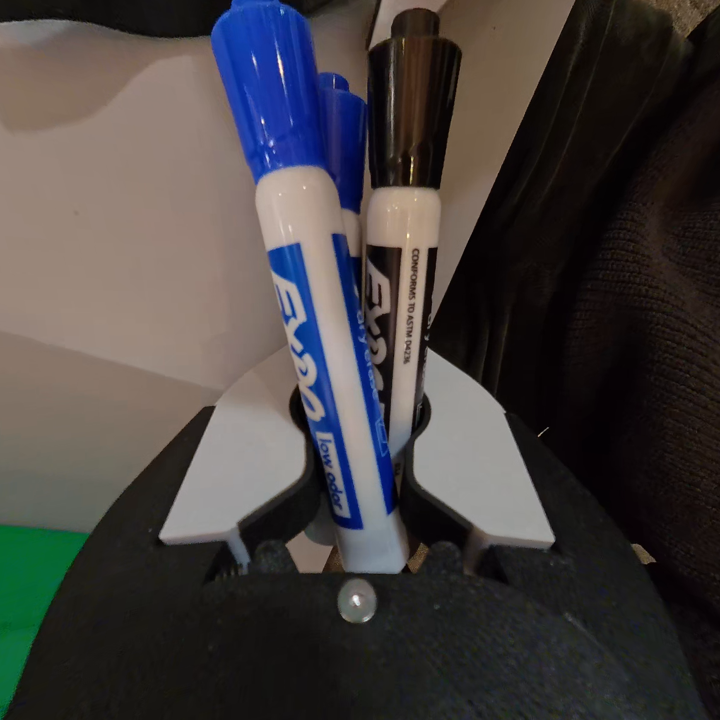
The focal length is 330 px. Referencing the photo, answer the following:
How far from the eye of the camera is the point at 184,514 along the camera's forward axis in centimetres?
6.5

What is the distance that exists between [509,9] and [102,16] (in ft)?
0.53

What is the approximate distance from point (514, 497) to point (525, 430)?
0.075 feet

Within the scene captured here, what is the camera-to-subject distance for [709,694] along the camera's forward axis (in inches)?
6.52

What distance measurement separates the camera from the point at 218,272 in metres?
0.15

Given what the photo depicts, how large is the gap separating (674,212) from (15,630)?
0.38m

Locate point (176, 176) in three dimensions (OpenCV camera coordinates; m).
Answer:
(-0.072, -0.072, 0.136)

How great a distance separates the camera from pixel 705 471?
183 mm

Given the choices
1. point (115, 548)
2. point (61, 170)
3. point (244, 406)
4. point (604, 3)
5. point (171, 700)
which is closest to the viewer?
point (171, 700)

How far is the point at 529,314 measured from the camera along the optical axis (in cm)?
26.7

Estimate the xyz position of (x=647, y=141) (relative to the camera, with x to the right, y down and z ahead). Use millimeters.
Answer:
(208, -157, 246)

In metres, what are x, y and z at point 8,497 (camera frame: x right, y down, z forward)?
(-0.155, 0.061, 0.147)

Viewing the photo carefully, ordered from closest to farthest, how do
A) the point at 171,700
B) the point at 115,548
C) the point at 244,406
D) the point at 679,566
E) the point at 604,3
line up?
1. the point at 171,700
2. the point at 115,548
3. the point at 244,406
4. the point at 679,566
5. the point at 604,3

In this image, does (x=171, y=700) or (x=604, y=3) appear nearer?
(x=171, y=700)

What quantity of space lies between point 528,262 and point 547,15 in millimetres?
138

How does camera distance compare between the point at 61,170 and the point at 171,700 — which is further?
the point at 61,170

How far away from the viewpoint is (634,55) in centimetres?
23.4

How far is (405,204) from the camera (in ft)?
0.23

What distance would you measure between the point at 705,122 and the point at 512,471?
11.78 inches

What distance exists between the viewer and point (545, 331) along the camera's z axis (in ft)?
0.88

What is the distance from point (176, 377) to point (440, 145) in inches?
5.59

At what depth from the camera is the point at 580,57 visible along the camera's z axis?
0.23 m

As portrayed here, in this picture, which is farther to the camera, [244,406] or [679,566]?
[679,566]
